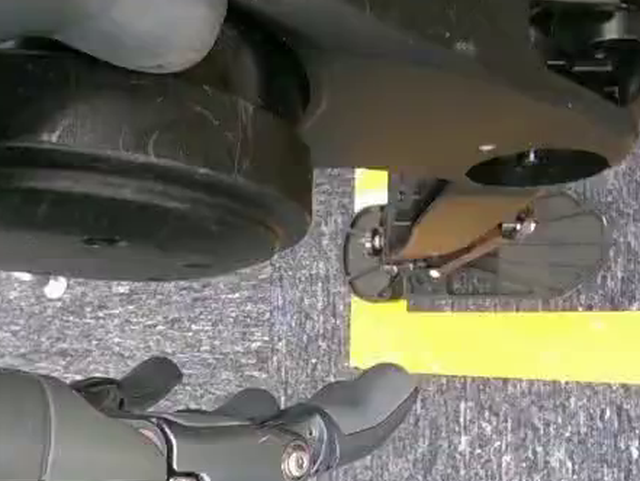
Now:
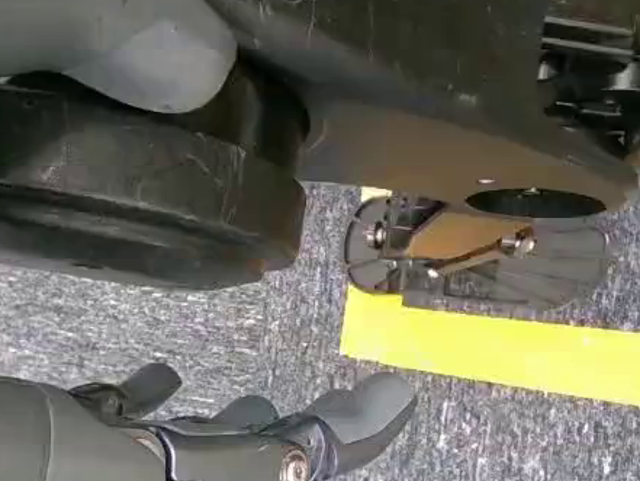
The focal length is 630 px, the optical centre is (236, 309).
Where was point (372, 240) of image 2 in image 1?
[370, 247]
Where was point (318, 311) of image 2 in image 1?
[324, 326]
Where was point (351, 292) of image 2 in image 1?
[355, 303]
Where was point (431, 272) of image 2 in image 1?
[433, 272]
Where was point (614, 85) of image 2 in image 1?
[604, 34]
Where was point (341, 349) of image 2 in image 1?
[351, 361]
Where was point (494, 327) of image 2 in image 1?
[502, 322]
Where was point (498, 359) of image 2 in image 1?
[510, 354]
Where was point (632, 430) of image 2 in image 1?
out of view
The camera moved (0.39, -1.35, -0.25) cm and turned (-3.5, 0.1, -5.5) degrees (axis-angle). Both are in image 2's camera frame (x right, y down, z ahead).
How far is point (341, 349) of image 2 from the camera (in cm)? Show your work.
Same point in image 1: (351, 361)
Lens distortion: small
With the camera's turn undone = (351, 361) rotated by (3.5, -0.1, 5.5) degrees = (346, 333)
Disparity in y = 333 - 349 = -16 px
Pixels from centre = 333 - 309 = 24 px
Depth = (focal length × move down - pixels from centre × move ahead) / disparity = (630 × (-1.35) - 24 × (-0.25)) / (-16) = (-850.5 - (-6)) / (-16) = -844.5 / (-16) = 52.8 cm
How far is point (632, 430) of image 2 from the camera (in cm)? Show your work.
Same point in image 1: out of view, so can't triangulate
Depth ≈ 40.8 cm
